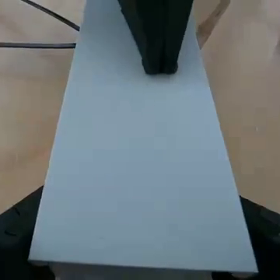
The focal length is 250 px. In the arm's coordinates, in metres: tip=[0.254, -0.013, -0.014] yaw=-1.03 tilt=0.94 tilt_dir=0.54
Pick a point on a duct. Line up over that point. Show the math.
Duct: at (139, 163)
Where the gripper would land: (129, 186)
Offset right in the image ≈ 0.000 m
Offset up in the image ≈ -0.007 m (measured parallel to the ground, though from here the point appears above the landing spot)
Image right, in the arm's axes = (cos(yaw), sin(yaw)) = (cos(-1.03), sin(-1.03)) = (0.515, -0.857)
Image up, in the arm's axes = (-sin(yaw), cos(yaw)) = (0.857, 0.515)
Move = offset right × image right + offset up × image up = 0.000 × (0.515, -0.857) + (-0.007) × (0.857, 0.515) = (-0.006, -0.004) m
Target = tip + move = (0.254, -0.013) + (-0.006, -0.004) = (0.248, -0.017) m
Distance to move = √((-0.006)² + (-0.004)²) = 0.007 m
Lined up to begin with (within 0.02 m)? 0.007 < 0.02, so yes
